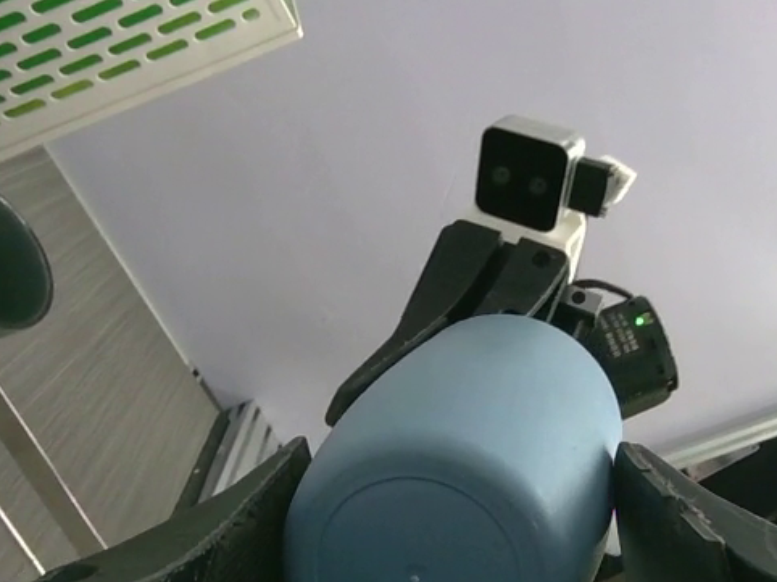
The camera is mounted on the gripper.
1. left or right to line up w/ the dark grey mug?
left
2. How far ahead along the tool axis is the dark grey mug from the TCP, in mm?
200 mm
